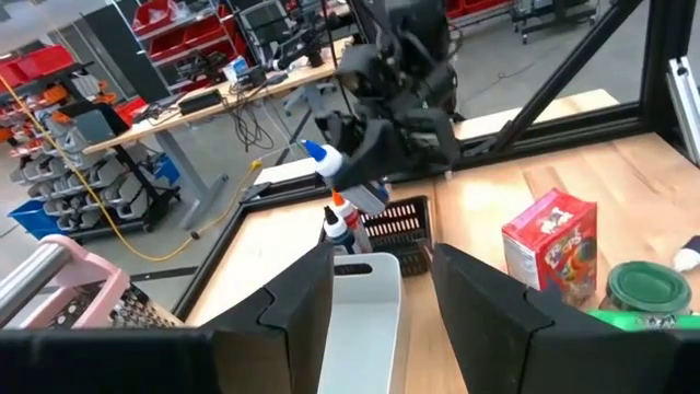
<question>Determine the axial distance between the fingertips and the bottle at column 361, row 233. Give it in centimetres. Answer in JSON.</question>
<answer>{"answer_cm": 34.1}</answer>
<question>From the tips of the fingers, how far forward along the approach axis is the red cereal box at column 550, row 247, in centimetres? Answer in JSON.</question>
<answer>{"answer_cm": 17.0}</answer>
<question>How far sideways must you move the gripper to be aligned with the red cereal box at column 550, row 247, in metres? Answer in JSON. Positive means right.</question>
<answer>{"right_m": 0.156}</answer>
